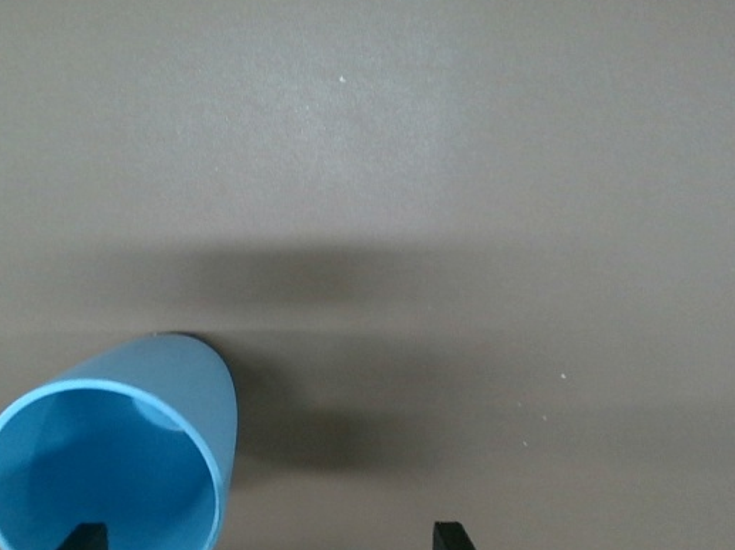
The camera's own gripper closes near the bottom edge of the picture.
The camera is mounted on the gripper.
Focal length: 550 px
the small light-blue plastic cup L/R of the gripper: left
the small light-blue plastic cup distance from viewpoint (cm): 25.7
